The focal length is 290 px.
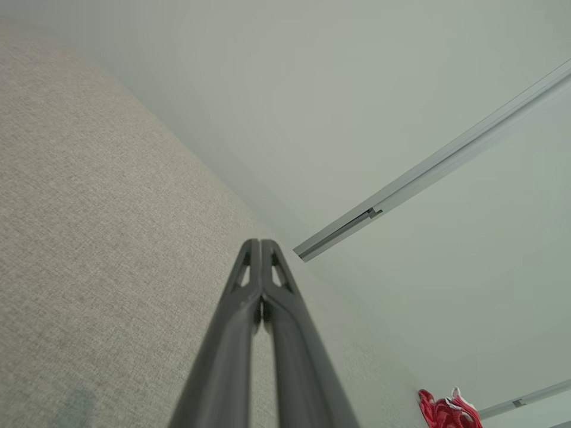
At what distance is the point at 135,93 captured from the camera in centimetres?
64.7

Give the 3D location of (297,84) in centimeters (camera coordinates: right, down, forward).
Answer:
(2.6, -28.1, 64.8)

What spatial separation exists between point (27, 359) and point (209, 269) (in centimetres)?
15.8

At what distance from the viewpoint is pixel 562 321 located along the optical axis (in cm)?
94.6

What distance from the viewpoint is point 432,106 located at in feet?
2.212

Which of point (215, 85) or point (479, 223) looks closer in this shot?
point (215, 85)

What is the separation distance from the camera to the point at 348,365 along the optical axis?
0.383m

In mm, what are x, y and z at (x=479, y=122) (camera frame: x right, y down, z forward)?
(440, -209, 691)

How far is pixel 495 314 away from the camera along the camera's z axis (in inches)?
37.00

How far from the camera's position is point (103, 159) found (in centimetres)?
25.9

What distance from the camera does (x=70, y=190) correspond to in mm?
209

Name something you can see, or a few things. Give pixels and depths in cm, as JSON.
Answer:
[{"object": "garment", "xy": [447, 409], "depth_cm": 51.5}]

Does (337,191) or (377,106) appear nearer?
(377,106)

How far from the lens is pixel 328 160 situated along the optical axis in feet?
2.375

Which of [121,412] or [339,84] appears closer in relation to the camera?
[121,412]

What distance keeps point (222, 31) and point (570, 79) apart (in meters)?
0.746

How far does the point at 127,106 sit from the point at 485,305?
108.8 centimetres

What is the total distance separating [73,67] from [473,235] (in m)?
0.935
